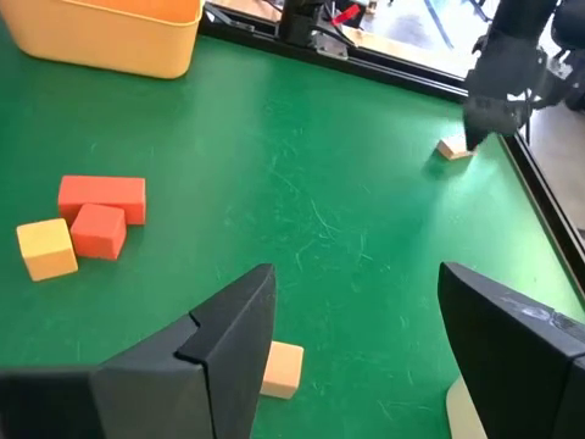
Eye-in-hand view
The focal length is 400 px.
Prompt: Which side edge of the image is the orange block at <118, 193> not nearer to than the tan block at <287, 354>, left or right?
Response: right

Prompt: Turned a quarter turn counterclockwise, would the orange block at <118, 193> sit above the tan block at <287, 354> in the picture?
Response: no

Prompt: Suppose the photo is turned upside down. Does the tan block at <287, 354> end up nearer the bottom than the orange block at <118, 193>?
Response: no

